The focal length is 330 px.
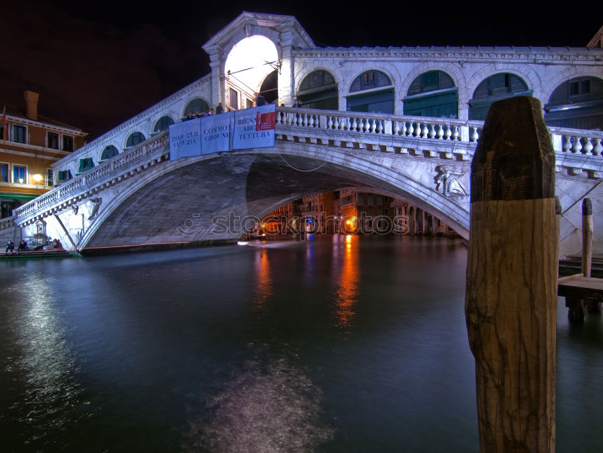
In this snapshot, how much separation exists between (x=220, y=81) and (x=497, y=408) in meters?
18.7

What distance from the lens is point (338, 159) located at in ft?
39.2

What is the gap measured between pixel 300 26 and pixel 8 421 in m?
17.8

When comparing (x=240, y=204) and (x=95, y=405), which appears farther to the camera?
(x=240, y=204)

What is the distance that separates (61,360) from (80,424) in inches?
64.4

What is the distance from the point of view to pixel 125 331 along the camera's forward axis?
5020mm

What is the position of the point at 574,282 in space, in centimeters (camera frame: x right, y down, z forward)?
(406, 83, 496)

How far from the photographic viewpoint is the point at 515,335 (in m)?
1.51

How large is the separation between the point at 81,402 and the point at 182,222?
65.2 ft

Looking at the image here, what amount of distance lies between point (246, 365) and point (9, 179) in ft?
101

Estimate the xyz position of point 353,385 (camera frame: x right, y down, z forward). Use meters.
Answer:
(0.53, 1.64, 3.37)

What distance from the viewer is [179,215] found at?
20.7 m

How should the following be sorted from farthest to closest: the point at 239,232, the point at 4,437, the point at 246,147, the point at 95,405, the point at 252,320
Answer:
the point at 239,232 > the point at 246,147 > the point at 252,320 > the point at 95,405 > the point at 4,437

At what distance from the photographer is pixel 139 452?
237 cm

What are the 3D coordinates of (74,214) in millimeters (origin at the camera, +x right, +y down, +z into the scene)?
(-12400, -653, 17419)

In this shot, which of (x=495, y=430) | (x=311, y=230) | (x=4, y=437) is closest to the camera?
(x=495, y=430)

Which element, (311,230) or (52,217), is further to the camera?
(311,230)

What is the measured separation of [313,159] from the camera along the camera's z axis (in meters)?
12.7

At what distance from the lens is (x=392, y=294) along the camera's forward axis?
24.8 ft

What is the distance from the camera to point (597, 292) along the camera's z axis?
14.5ft

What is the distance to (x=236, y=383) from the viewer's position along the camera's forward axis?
3.38m

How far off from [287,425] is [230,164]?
13.4 meters
